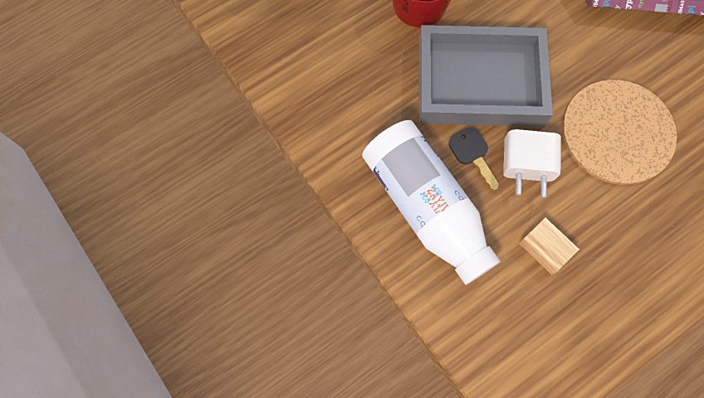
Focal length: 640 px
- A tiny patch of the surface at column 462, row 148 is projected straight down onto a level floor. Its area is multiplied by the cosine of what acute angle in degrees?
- 0 deg.
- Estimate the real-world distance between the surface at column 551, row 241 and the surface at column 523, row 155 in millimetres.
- 68 millimetres.
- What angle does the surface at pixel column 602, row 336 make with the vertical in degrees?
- 90 deg.
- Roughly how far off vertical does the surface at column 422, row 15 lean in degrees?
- 6 deg.
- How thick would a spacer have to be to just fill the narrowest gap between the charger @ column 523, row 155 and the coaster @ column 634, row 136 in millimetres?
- 10 millimetres.
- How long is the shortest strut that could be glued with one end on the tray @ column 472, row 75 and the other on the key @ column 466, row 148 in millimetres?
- 4 millimetres.
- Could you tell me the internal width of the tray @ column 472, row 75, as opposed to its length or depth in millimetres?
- 63 millimetres.
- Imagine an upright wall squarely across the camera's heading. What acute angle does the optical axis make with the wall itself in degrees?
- 17 deg.
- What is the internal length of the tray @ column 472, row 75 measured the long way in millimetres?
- 87 millimetres.
